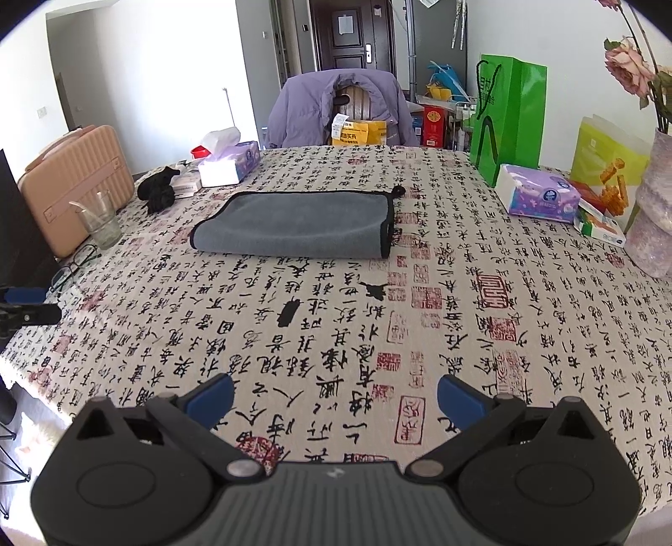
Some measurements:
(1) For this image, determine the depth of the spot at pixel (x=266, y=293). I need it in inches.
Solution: About 14.9 in from the camera.
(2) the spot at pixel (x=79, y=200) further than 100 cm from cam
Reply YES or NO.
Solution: NO
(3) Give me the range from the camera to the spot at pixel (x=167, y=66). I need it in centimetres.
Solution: Somewhere near 213.6 cm.
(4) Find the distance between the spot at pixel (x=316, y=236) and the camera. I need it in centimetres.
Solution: Somewhere near 41.1 cm.
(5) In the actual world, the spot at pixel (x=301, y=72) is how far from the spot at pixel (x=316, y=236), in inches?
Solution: The distance is about 171.9 in.
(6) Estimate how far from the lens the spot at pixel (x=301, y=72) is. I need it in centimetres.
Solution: It's roughly 344.7 cm from the lens.
